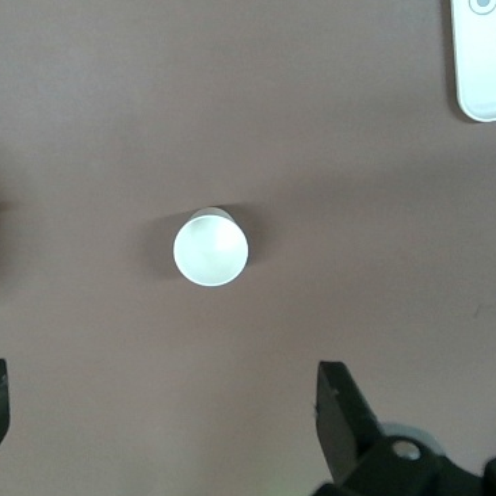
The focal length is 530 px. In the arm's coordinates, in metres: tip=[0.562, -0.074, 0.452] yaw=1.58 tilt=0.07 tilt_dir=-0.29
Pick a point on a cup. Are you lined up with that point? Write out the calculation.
Cup: at (210, 247)
Going straight down, the gripper lands at: (195, 183)
Gap right in the image ≈ 0.017 m
Gap up in the image ≈ -0.053 m
Image right, in the arm's axes = (cos(yaw), sin(yaw)) = (cos(1.58), sin(1.58)) = (-0.009, 1.000)
Image up, in the arm's axes = (-sin(yaw), cos(yaw)) = (-1.000, -0.009)
Move = gap right × image right + gap up × image up = 0.017 × (-0.009, 1.000) + (-0.053) × (-1.000, -0.009) = (0.053, 0.017) m
Target = tip + move = (0.562, -0.074) + (0.053, 0.017) = (0.615, -0.057) m
Distance to move = √(0.053² + 0.017²) = 0.056 m
Lined up (within 0.02 m)? 0.056 ≥ 0.02, so no
